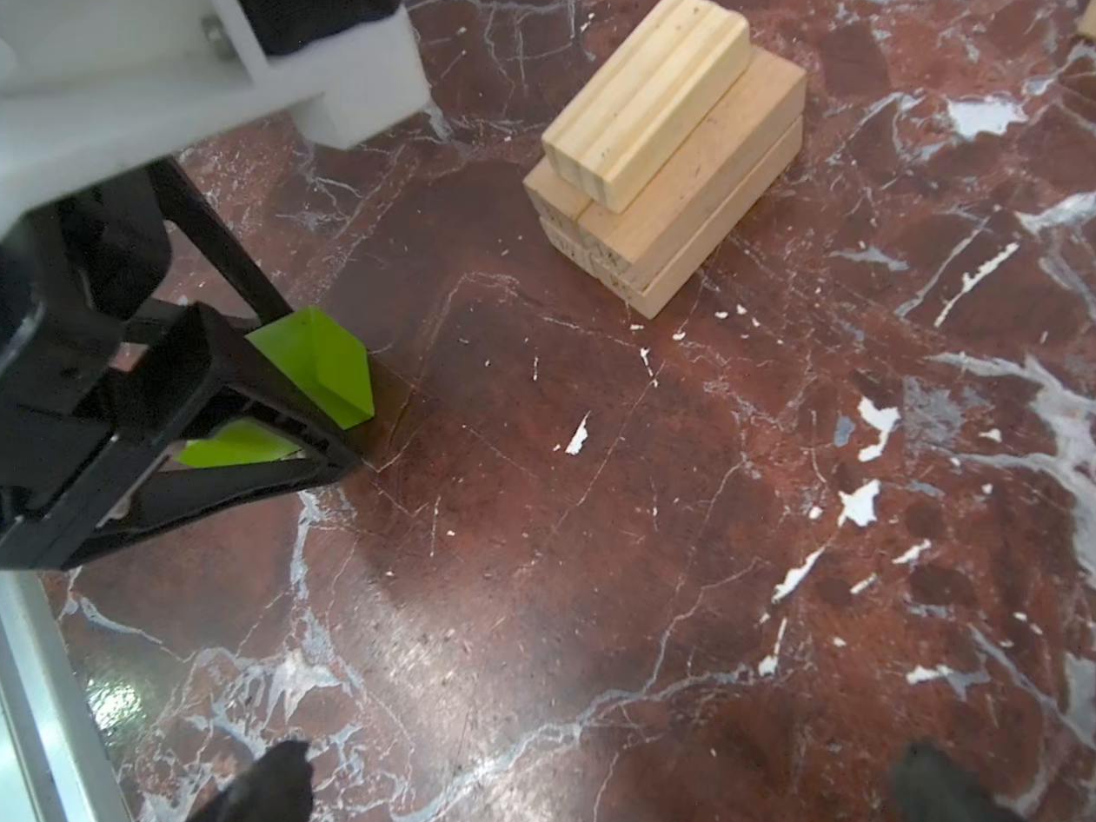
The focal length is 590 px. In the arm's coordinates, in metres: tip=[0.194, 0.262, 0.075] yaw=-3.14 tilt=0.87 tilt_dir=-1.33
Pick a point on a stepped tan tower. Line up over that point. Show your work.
Stepped tan tower: pixel (664, 152)
Spot straight below the gripper: (659, 733)
Gap right in the image ≈ 0.014 m
Gap up in the image ≈ 0.145 m
Image right, in the arm's axes = (cos(yaw), sin(yaw)) = (cos(-3.14), sin(-3.14)) = (-1.000, -0.002)
Image up, in the arm's axes = (-sin(yaw), cos(yaw)) = (0.002, -1.000)
Move = gap right · image right + gap up · image up = 0.014 · (-1.000, -0.002) + 0.145 · (0.002, -1.000) = (-0.014, -0.145) m
New position = tip + move = (0.194, 0.262) + (-0.014, -0.145) = (0.180, 0.117) m
Length of the move = √((-0.014)² + (-0.145)²) = 0.146 m
Lined up to begin with (within 0.02 m)? 0.146 ≥ 0.02, so no
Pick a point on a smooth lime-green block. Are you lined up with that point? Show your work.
Smooth lime-green block: pixel (326, 364)
Spot straight below the gripper: (659, 733)
Gap right in the image ≈ -0.100 m
Gap up in the image ≈ 0.103 m
Image right, in the arm's axes = (cos(yaw), sin(yaw)) = (cos(-3.14), sin(-3.14)) = (-1.000, -0.002)
Image up, in the arm's axes = (-sin(yaw), cos(yaw)) = (0.002, -1.000)
Move = gap right · image right + gap up · image up = -0.100 · (-1.000, -0.002) + 0.103 · (0.002, -1.000) = (0.100, -0.103) m
New position = tip + move = (0.194, 0.262) + (0.100, -0.103) = (0.294, 0.159) m
Length of the move = √(0.100² + (-0.103)²) = 0.144 m
Lined up (within 0.02 m)? 0.144 ≥ 0.02, so no
